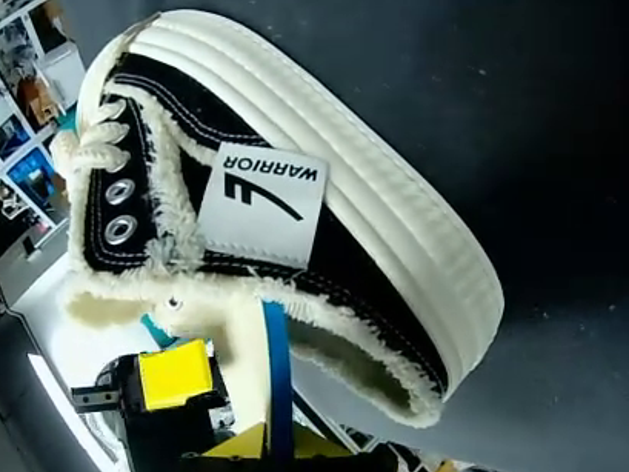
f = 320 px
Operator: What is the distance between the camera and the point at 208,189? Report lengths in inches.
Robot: 3.9 in.
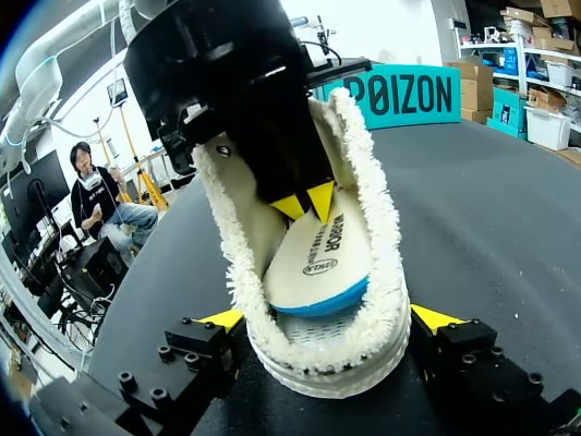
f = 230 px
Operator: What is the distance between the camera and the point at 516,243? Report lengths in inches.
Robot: 4.2 in.
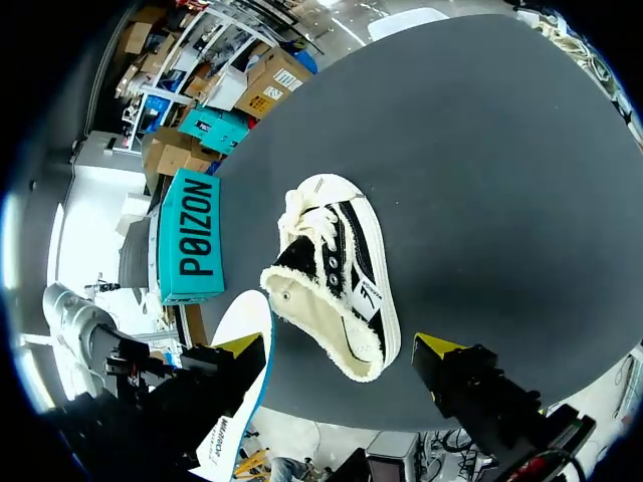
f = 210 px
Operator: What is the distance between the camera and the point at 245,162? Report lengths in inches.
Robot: 18.2 in.
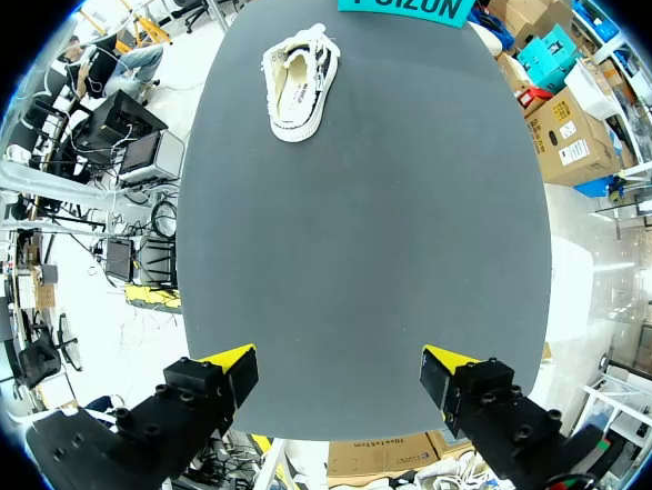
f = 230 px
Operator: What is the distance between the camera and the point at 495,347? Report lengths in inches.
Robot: 11.7 in.
